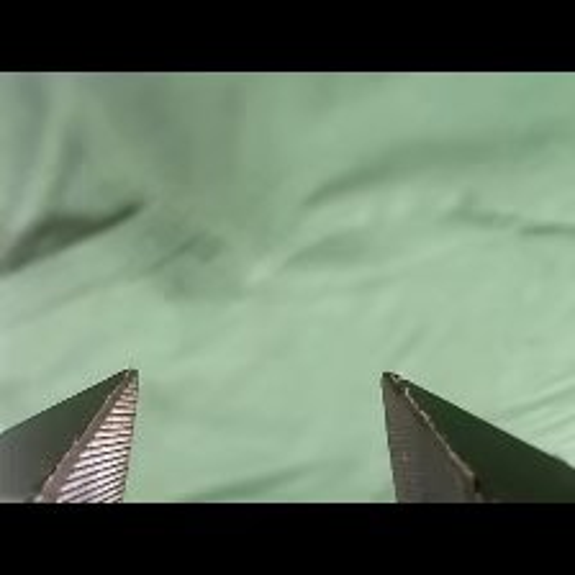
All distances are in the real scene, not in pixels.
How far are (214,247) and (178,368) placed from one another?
55 mm

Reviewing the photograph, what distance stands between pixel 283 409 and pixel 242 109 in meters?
0.136

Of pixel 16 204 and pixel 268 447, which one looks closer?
pixel 16 204

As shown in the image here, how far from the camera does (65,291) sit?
0.205 metres

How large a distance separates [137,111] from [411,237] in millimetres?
111

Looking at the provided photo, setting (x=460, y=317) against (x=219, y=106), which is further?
(x=460, y=317)

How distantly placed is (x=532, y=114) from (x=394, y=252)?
68 millimetres

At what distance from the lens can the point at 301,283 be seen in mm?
231

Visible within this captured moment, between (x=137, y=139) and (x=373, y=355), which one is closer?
(x=137, y=139)

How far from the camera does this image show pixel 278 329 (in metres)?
0.241

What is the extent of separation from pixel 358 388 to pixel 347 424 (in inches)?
0.90

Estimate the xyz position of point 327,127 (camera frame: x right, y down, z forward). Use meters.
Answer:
(0.019, -0.054, 0.196)

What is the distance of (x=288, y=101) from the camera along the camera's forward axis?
0.617 feet

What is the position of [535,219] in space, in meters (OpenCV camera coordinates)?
(0.106, -0.031, 0.245)

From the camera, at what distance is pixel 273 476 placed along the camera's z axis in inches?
11.58

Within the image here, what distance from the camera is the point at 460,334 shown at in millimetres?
273

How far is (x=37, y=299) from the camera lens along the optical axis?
0.204m

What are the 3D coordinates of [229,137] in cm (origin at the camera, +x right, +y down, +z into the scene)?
(-1.2, -4.9, 19.0)

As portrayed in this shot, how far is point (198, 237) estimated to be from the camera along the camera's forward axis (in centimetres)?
20.7

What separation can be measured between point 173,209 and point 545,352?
0.200m

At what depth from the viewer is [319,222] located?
0.712 ft
